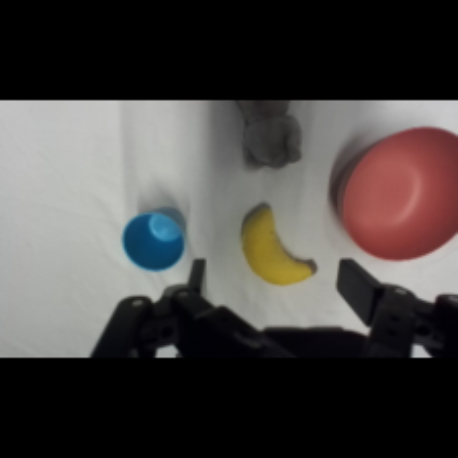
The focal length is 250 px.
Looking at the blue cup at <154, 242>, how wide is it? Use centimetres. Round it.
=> 9 cm.
